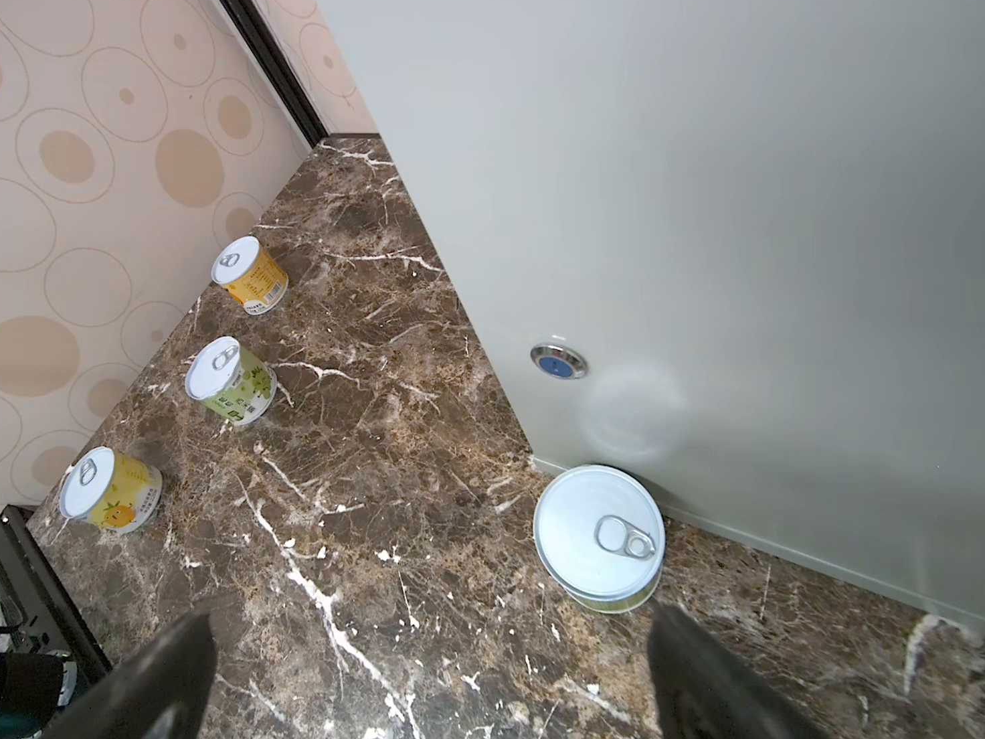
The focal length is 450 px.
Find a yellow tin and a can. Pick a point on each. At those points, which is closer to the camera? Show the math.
Yellow tin: at (111, 490), depth ≈ 47.5 cm
Can: at (597, 519), depth ≈ 27.6 cm
Depths: 27.6 < 47.5
Answer: can
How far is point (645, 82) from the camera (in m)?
0.094
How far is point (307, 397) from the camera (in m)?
0.506
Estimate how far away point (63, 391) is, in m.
0.644
